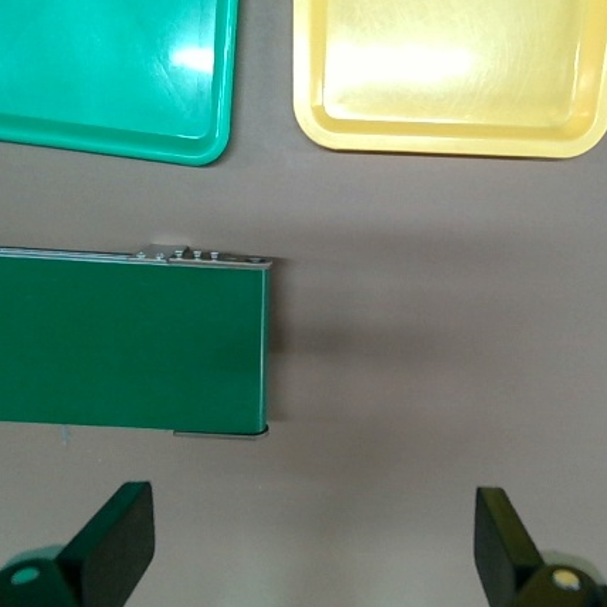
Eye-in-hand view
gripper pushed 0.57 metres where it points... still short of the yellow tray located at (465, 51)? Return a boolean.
False
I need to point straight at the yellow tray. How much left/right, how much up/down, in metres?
right: 0.107, up: 0.234
